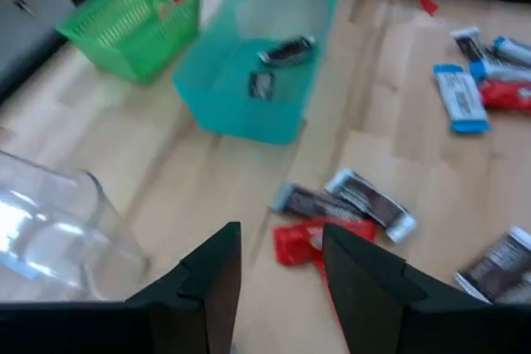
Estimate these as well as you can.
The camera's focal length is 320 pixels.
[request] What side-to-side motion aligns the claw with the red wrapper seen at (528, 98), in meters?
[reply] 0.26 meters to the right, approximately.
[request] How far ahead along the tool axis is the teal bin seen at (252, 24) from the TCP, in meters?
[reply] Close to 0.36 meters.
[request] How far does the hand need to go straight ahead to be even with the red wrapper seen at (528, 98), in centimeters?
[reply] Close to 23 centimeters.
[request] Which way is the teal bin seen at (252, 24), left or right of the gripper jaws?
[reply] Left.
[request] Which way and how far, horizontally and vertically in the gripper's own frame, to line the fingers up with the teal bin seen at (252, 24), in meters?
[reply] It's 0.01 meters to the left and 0.10 meters up in the gripper's frame.
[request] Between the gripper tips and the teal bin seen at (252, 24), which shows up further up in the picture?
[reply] The teal bin seen at (252, 24) is further up in the picture.
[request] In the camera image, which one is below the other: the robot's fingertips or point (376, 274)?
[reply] Point (376, 274) appears below the robot's fingertips in the camera image.
